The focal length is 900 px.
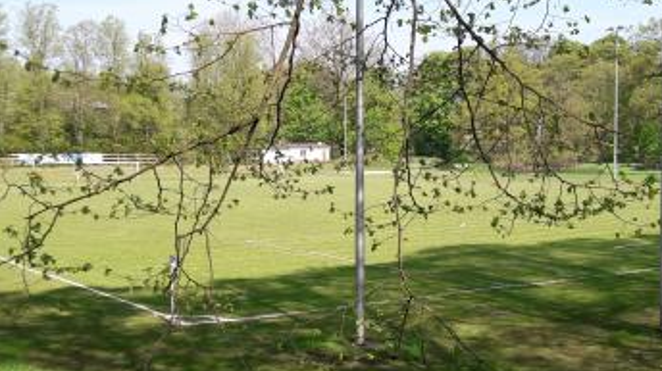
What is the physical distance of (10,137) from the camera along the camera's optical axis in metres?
5.87

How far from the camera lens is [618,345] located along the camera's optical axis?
12.2m

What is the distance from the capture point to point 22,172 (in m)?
5.37

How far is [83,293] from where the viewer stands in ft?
58.8

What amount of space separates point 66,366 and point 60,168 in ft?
23.7

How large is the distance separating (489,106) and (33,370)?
7.76 m

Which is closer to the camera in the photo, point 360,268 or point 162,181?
point 162,181

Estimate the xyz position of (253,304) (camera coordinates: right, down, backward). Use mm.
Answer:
(-1416, 2173, -16279)

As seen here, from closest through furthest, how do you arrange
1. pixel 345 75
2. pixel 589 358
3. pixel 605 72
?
pixel 345 75
pixel 589 358
pixel 605 72

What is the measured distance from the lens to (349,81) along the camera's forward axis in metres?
6.27

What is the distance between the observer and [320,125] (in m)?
6.27

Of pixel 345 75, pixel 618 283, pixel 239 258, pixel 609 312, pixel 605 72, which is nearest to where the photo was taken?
pixel 345 75

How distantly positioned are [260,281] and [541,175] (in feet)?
46.8

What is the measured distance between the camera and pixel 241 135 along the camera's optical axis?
4.82 meters

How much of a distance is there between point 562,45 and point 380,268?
15.5m

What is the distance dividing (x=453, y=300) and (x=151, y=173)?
12.6 meters

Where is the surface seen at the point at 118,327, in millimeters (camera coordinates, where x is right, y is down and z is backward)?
(-3375, 2265, -14253)

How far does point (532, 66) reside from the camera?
5.70 meters

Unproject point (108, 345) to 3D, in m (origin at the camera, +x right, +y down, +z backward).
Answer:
(-3.20, 2.30, -12.92)

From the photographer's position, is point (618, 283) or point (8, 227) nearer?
point (8, 227)

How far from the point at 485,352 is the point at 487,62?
7364 millimetres

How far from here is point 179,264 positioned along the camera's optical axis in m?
4.22

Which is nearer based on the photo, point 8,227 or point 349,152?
point 8,227
